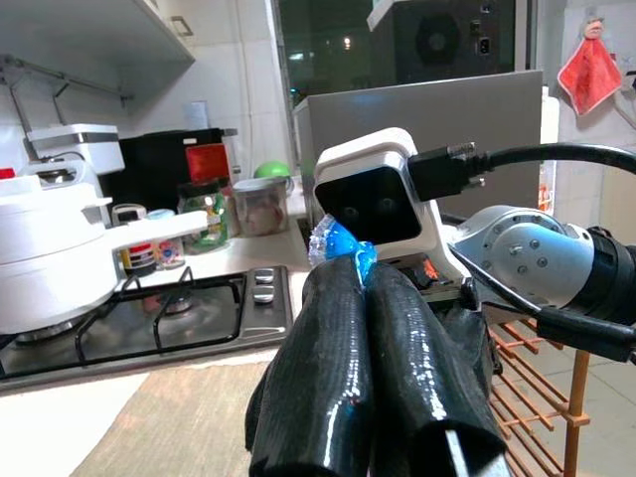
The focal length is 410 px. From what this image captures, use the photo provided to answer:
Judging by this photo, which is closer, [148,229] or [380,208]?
[380,208]

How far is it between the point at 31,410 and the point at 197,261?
477 mm

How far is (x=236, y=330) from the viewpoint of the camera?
1.724ft

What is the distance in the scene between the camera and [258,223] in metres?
1.040

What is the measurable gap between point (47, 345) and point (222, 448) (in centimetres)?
36.8

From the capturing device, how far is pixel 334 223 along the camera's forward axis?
0.457ft

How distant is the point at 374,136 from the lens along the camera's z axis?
0.176 meters

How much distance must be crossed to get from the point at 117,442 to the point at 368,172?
0.347 meters

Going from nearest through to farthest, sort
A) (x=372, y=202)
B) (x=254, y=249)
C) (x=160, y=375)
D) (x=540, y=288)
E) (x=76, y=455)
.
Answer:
1. (x=372, y=202)
2. (x=540, y=288)
3. (x=76, y=455)
4. (x=160, y=375)
5. (x=254, y=249)

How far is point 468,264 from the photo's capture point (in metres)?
0.199

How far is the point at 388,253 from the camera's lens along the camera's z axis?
0.192 m

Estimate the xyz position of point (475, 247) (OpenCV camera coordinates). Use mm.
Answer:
(90, 6, 241)

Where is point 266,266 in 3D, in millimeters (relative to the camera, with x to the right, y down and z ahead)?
(-116, 59, 807)

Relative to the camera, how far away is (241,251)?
918 mm

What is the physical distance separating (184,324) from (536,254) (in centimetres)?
47.2

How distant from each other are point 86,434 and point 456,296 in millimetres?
389

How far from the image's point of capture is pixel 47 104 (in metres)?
0.938

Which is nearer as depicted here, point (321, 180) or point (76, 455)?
point (321, 180)

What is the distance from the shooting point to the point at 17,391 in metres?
0.467

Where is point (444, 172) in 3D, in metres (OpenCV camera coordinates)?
(0.050, -0.027, 0.166)

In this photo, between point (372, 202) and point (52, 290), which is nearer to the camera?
point (372, 202)

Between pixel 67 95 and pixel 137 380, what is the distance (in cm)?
91.0

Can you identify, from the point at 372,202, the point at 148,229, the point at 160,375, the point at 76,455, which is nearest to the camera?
the point at 372,202
